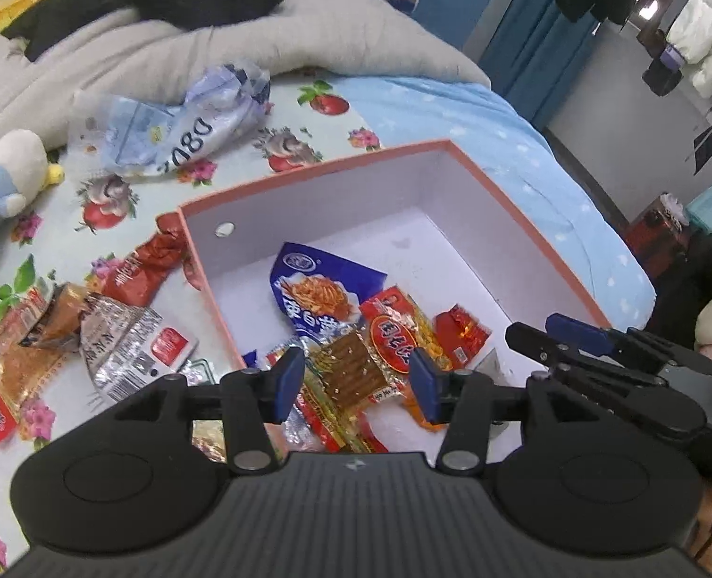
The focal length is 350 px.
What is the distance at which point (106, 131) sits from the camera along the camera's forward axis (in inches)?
14.08

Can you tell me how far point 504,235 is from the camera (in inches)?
14.33

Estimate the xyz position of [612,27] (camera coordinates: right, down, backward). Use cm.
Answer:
(141.9, -142.2, -112.3)

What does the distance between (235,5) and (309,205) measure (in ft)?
1.708

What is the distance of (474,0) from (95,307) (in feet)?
5.486

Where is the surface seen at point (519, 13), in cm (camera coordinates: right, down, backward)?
(99.8, -165.9, -147.1)

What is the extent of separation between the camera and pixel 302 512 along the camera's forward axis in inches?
1.82

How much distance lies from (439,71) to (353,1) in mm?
347

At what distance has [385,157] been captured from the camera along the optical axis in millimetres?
342

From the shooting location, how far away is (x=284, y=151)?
461mm

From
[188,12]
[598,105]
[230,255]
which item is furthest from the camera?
[598,105]

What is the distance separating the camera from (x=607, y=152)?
5.233 ft

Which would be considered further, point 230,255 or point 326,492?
point 230,255

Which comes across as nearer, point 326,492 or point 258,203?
point 326,492

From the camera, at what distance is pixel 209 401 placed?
9.3 centimetres

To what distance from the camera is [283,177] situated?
28.8cm

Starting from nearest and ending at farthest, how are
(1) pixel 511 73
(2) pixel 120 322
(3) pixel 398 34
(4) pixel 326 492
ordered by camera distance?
(4) pixel 326 492, (2) pixel 120 322, (3) pixel 398 34, (1) pixel 511 73

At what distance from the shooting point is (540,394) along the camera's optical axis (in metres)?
0.086

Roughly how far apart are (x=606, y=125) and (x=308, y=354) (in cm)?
219.2

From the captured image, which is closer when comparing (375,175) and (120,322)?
(120,322)

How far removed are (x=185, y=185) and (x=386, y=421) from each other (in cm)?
35.7

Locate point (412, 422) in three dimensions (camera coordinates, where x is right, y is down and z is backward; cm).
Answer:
(5.3, 12.7, -31.4)

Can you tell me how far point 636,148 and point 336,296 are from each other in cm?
208.5
